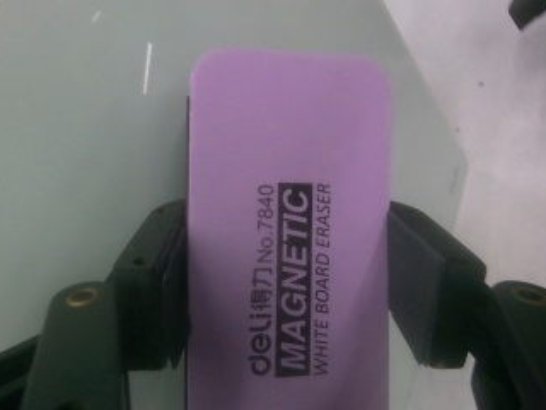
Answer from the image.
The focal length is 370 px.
Query: Compute the norm of the vector from the surface at column 331, row 369 to the purple magnetic eraser at column 287, row 212. [millimeters] Format: JSON
Result: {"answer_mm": 36}
Query: Compute the norm of the vector from the surface at column 265, row 96 to the surface at column 152, row 337. [millimeters] Format: JSON
Result: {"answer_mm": 55}
Query: Compute the norm of the vector from the surface at column 278, row 69 to the surface at column 495, row 246. [millimeters] Format: JSON
Result: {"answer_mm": 204}
Query: Compute the norm of the vector from the surface at column 413, row 380 to the surface at column 471, row 19. [millimeters] Format: JSON
Result: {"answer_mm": 296}
Query: How far does the surface at column 471, row 19 lie from the point of view of this shot (millimeters)? Format: JSON
Result: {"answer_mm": 327}
Query: depth from camera for the surface at column 278, row 69
[millimeters] Format: JSON
Result: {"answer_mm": 84}
Query: Does the camera see the purple magnetic eraser at column 287, row 212 from a shorter distance than the surface at column 413, row 380? Format: JSON
Result: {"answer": true}
Query: Let me know the depth of the surface at column 152, row 337. [millimeters] Format: JSON
Result: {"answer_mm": 67}
